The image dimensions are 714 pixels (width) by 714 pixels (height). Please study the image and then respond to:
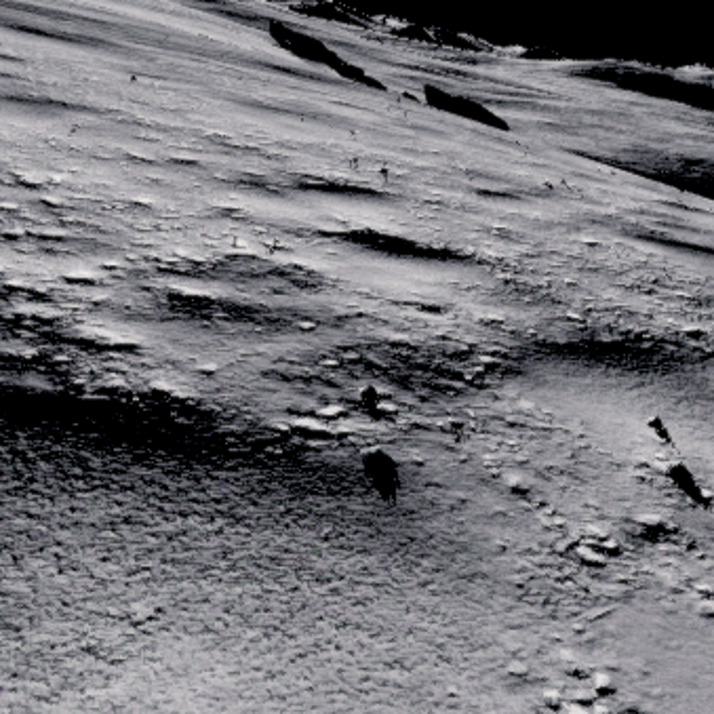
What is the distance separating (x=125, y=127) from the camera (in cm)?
447

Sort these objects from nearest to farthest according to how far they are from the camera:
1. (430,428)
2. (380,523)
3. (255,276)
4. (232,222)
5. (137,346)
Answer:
(380,523)
(430,428)
(137,346)
(255,276)
(232,222)

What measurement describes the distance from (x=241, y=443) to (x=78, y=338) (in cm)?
59

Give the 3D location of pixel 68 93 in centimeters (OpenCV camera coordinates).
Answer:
(-203, -184, 524)

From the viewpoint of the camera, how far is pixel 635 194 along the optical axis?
6128 mm

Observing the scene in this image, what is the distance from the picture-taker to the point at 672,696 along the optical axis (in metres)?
0.95

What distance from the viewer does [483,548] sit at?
3.97 feet

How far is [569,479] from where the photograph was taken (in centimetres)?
148

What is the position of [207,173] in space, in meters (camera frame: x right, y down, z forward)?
(-0.76, -0.93, 3.70)

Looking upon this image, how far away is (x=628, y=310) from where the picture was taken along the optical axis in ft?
9.12

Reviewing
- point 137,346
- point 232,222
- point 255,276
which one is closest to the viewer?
point 137,346

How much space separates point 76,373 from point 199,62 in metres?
9.14

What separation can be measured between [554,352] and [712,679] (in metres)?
1.32

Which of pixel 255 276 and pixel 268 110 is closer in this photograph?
pixel 255 276

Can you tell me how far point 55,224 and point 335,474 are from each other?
168cm

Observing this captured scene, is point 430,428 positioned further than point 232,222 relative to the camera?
No

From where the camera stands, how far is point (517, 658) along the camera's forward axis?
978 mm

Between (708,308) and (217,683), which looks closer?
(217,683)

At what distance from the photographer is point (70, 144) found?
147 inches

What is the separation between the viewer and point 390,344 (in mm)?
2029

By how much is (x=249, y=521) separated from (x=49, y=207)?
6.41ft

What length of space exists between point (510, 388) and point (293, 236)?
1.36m

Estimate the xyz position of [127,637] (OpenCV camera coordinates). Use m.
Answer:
(-0.32, 0.39, 0.93)
